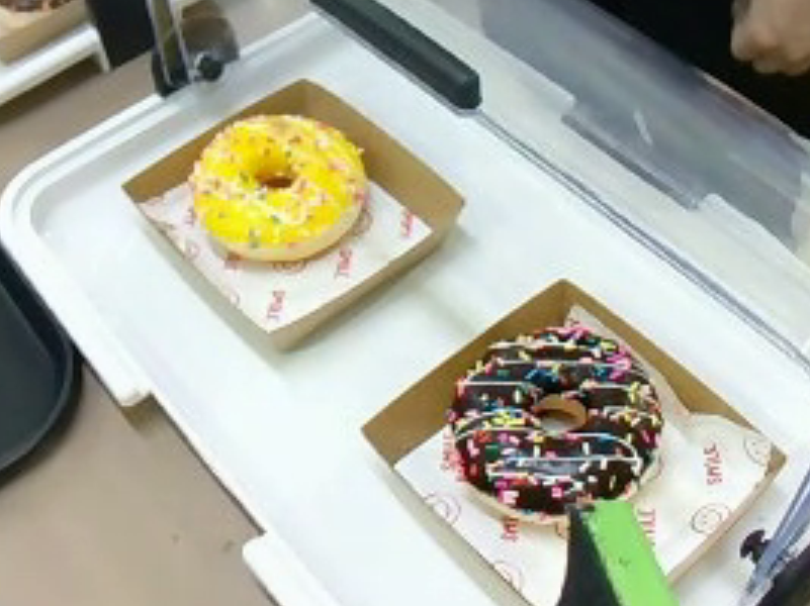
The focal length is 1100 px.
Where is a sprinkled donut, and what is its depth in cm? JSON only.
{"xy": [559, 413], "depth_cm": 45.8}
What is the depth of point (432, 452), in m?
0.487
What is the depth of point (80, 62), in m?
0.723
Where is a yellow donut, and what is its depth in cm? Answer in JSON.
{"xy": [274, 180], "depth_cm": 58.8}
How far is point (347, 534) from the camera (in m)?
0.466
